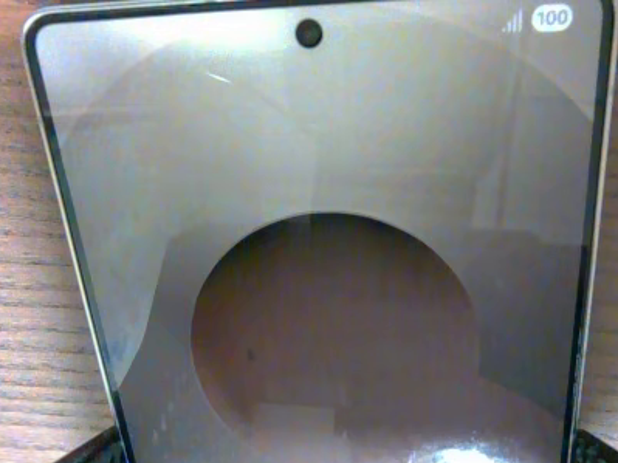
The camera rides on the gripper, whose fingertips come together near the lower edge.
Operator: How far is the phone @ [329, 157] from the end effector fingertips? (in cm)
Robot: 5.6
